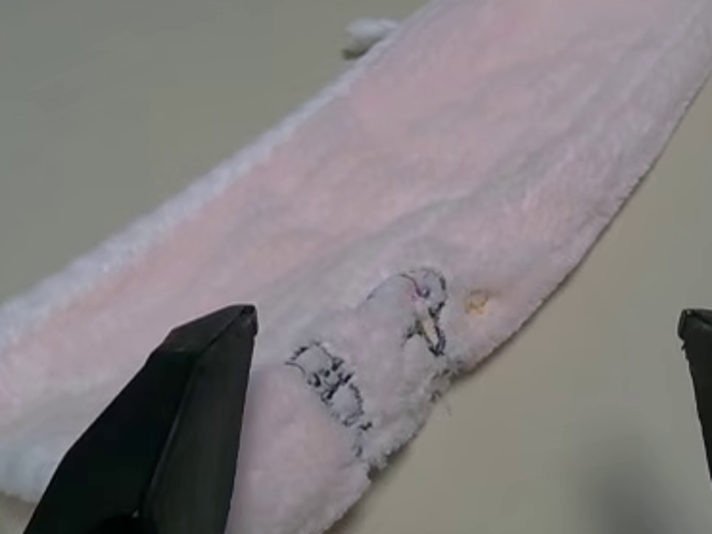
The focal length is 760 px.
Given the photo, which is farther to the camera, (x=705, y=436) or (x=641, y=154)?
(x=641, y=154)

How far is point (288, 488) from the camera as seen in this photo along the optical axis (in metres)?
0.129

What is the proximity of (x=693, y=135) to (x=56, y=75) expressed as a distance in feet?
0.899

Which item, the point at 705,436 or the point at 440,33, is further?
the point at 440,33

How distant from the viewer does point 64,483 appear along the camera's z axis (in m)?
0.077

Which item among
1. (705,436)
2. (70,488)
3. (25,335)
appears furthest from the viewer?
(25,335)

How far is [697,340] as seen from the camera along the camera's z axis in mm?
114

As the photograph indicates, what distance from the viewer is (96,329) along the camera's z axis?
0.593 feet

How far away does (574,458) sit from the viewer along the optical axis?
15.7 cm

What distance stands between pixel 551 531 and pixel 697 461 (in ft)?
0.112

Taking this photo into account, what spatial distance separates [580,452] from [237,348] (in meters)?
0.085

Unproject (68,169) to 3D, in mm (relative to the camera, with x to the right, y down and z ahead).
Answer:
(-105, -36, 282)

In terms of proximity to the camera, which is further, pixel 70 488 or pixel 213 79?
pixel 213 79

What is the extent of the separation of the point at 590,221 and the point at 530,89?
0.068 meters

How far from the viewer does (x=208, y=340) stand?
0.331ft

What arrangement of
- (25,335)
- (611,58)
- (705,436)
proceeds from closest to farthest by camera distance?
(705,436) < (25,335) < (611,58)

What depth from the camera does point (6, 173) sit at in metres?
0.287

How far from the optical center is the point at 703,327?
0.112 m

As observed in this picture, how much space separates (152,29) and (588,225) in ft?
0.859

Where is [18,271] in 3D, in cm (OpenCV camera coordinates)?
(-10.3, 0.1, 23.8)

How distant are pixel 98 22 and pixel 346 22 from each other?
0.456 ft

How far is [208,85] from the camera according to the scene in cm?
32.0

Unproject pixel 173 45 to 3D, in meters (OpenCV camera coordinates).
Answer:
(-0.086, -0.105, 0.359)
